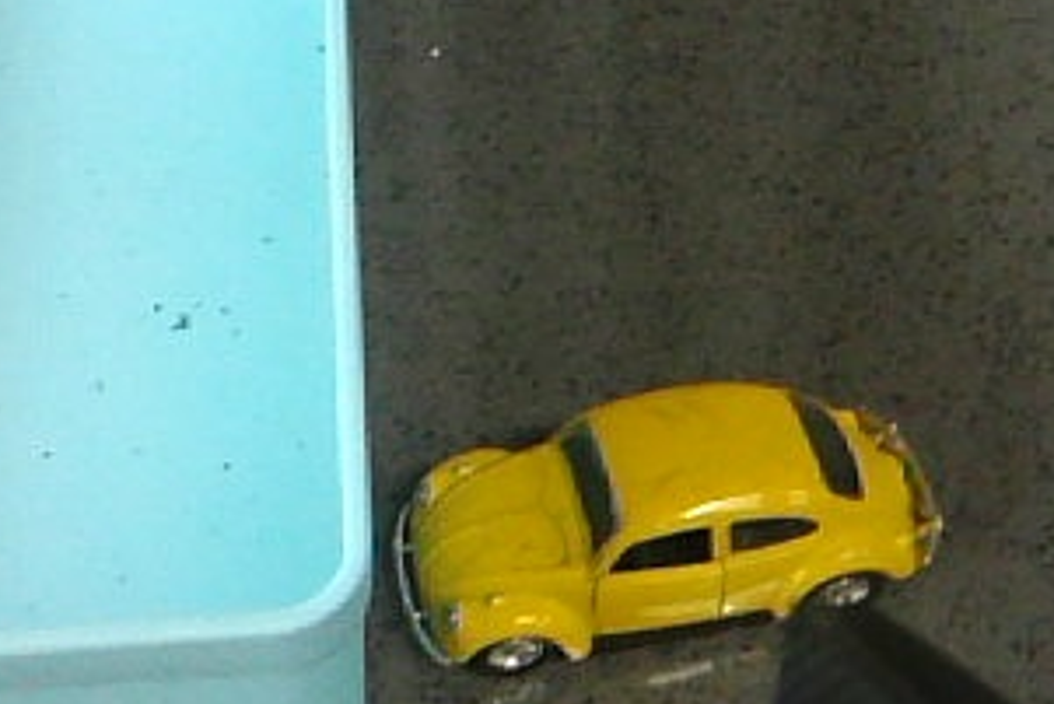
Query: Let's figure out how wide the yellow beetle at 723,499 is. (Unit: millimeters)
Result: I'd put it at 47 millimeters.
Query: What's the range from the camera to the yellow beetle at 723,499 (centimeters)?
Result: The depth is 34.3 centimeters.
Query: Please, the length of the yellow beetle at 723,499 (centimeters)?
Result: 11.3 centimeters.
